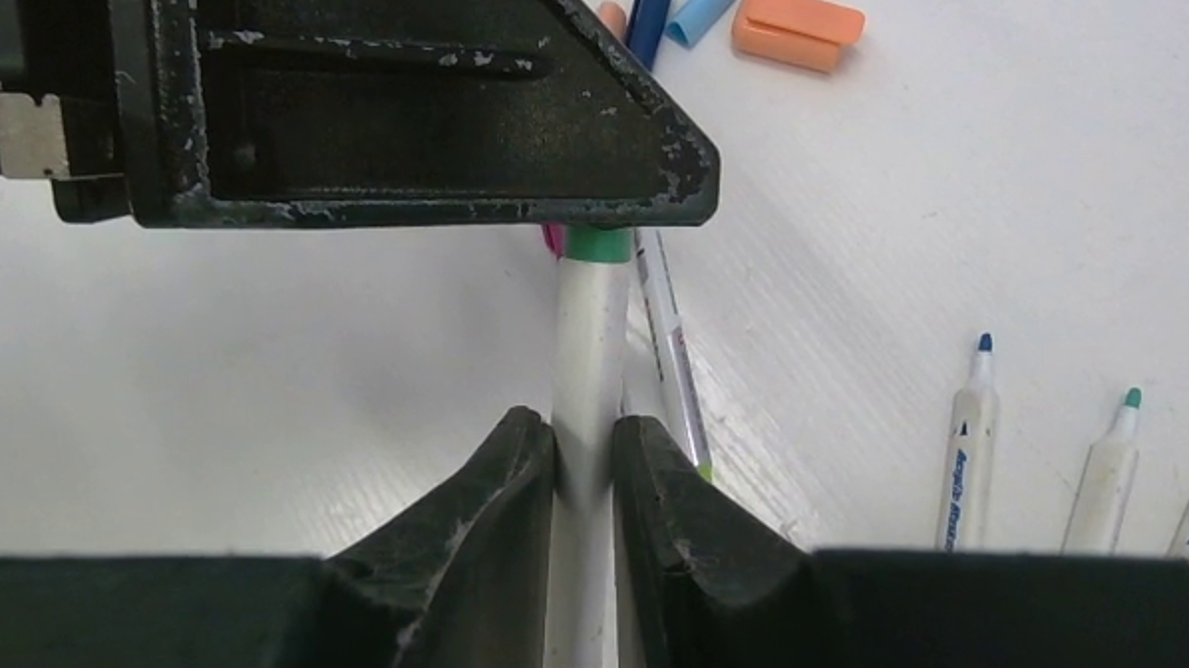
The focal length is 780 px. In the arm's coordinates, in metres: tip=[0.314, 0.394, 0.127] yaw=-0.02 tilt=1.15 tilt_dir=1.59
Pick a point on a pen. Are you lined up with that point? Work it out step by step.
Pen: pixel (1104, 492)
Where the gripper would land if lowered vertically: (584, 433)
Error right in the picture ≈ 0.149 m
Error up in the picture ≈ -0.003 m
Picture right, in the arm's axes = (cos(yaw), sin(yaw)) = (cos(-0.02), sin(-0.02)) = (1.000, -0.020)
Picture up, in the arm's axes = (-sin(yaw), cos(yaw)) = (0.020, 1.000)
Move = error right × picture right + error up × picture up = 0.149 × (1.000, -0.020) + (-0.003) × (0.020, 1.000) = (0.149, -0.006) m
New position = tip + move = (0.314, 0.394) + (0.149, -0.006) = (0.463, 0.388) m
Distance to move = √(0.149² + (-0.006)²) = 0.149 m
Lined up (within 0.02 m)? 0.149 ≥ 0.02, so no
